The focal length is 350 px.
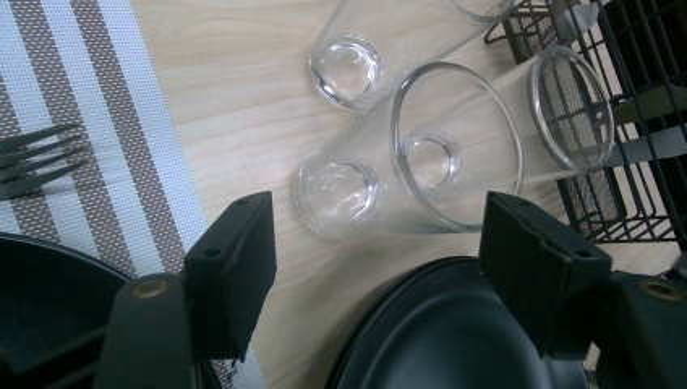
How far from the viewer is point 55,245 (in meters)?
0.13

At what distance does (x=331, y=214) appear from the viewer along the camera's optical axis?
7.09 inches

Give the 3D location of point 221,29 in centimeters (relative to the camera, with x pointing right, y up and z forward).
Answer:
(-7.2, 9.6, 20.5)

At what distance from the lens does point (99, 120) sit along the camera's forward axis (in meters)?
0.17

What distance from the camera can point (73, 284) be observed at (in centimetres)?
13.7

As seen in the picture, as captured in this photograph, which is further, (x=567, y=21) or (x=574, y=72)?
(x=567, y=21)

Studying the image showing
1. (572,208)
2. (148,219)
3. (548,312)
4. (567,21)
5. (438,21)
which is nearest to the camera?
(548,312)

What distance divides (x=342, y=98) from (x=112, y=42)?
128 mm

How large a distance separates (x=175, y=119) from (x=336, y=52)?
0.345ft

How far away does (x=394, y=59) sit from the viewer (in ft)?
0.58

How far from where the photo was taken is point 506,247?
89 millimetres

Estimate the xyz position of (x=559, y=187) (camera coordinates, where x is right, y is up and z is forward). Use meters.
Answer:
(0.177, 0.006, 0.287)

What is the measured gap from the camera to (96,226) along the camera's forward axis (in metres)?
0.16

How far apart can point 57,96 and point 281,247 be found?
0.423ft

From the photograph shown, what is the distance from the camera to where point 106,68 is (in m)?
0.17

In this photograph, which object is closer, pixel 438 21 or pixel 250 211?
pixel 250 211

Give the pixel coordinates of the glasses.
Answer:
[422,162]

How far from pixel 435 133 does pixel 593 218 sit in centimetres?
25.1
